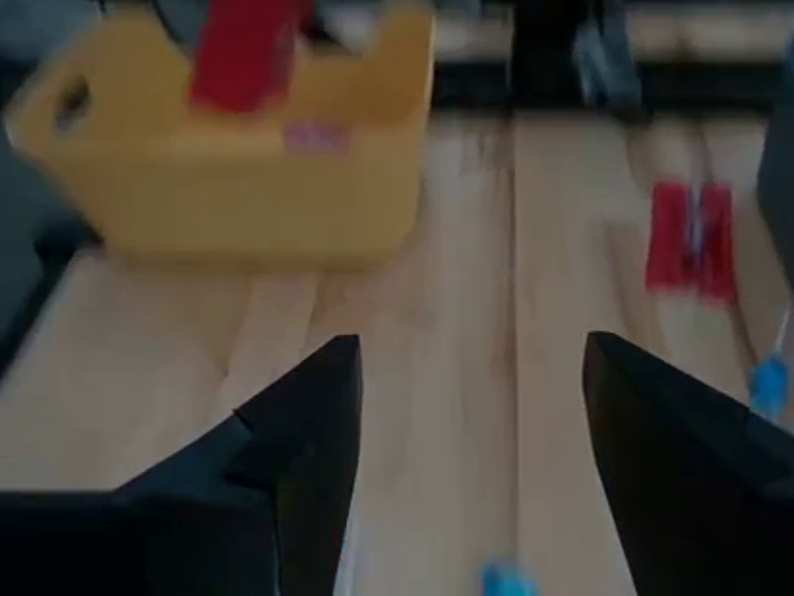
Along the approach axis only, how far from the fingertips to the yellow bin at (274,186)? Still 0.279 meters.
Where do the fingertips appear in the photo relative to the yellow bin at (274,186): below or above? In the photo, the fingertips are below the yellow bin at (274,186).
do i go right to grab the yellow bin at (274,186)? nope
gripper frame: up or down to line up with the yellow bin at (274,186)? The gripper should go down.
